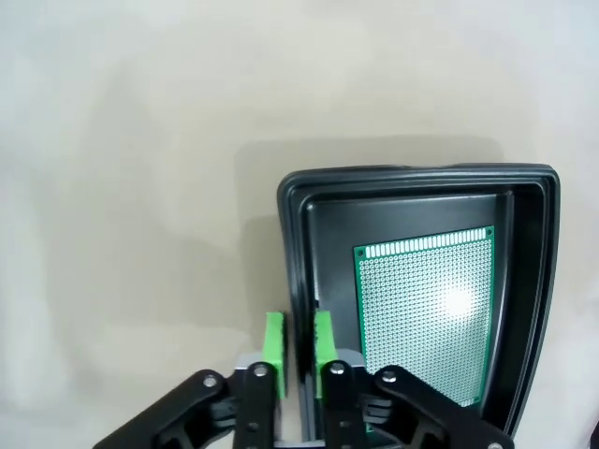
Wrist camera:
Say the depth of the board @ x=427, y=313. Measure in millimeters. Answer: 169 millimetres
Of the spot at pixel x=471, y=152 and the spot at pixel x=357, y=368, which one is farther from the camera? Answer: the spot at pixel x=471, y=152
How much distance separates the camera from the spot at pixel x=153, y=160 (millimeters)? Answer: 148 millimetres
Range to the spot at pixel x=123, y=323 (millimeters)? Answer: 160 millimetres
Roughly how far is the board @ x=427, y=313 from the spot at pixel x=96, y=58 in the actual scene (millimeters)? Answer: 223 millimetres
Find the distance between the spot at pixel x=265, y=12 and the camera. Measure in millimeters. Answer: 140 millimetres
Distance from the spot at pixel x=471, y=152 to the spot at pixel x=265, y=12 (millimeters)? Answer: 126 millimetres
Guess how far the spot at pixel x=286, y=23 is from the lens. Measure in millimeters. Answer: 142 millimetres
